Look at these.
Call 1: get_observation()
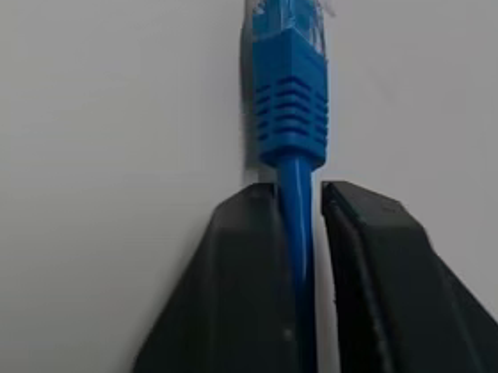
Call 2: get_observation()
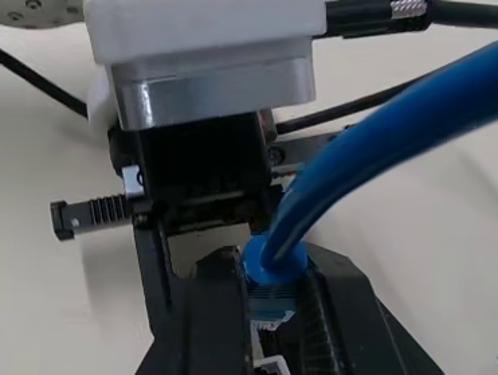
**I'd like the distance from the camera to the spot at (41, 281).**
The spot at (41, 281) lies at roughly 0.210 m from the camera.

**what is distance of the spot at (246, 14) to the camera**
In camera coordinates, the spot at (246, 14) has a depth of 0.106 m.

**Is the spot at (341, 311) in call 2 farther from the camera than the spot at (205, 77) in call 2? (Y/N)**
N

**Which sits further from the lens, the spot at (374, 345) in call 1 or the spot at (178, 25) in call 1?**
Of the two, the spot at (178, 25) in call 1 and the spot at (374, 345) in call 1, the farther is the spot at (178, 25) in call 1.

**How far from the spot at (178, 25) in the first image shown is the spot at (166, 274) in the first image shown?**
distance from the spot at (166, 274) in the first image shown to the spot at (178, 25) in the first image shown is roughly 0.039 m

